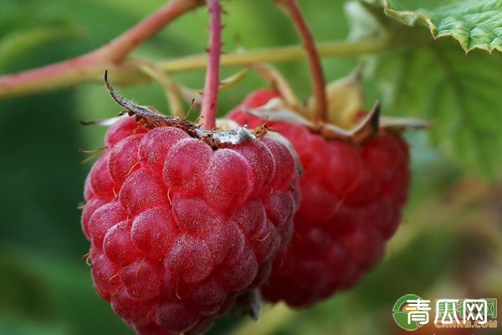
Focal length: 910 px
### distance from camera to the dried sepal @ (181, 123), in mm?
81

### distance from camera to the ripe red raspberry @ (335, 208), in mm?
93

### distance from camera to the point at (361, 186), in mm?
94

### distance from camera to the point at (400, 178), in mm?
99

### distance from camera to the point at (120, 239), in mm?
79

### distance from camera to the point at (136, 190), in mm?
78

